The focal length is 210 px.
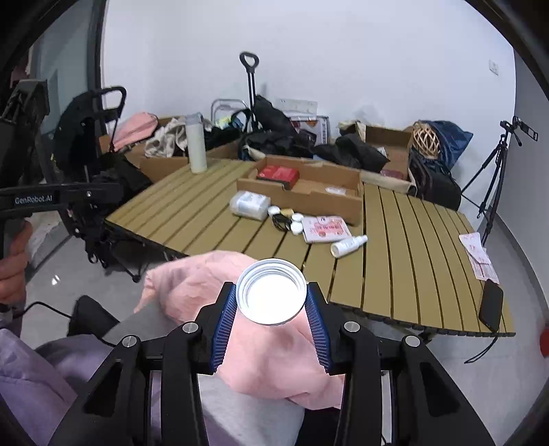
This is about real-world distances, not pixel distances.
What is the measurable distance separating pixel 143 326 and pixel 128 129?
155.7 cm

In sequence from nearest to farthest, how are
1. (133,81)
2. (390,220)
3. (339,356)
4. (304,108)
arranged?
1. (339,356)
2. (390,220)
3. (304,108)
4. (133,81)

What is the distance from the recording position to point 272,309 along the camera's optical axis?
0.380 ft

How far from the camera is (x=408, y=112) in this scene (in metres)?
0.833

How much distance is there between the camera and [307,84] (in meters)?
0.992

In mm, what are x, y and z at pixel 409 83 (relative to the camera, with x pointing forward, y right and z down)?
(738, 753, -811)

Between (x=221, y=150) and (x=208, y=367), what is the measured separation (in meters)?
1.050

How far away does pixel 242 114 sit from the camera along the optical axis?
1.095 m

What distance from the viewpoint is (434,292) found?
1.042 ft

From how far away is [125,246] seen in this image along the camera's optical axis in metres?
1.054

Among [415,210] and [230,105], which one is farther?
[230,105]

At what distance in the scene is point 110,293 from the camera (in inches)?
32.39

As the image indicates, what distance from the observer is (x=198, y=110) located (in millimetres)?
1297

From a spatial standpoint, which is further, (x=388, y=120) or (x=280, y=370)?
(x=388, y=120)

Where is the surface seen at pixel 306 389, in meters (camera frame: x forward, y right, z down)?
(0.168, 0.036, 0.157)

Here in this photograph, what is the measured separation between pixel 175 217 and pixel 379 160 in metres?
0.682

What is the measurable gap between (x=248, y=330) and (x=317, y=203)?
0.354m

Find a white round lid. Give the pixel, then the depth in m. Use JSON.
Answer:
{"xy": [271, 292], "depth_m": 0.122}
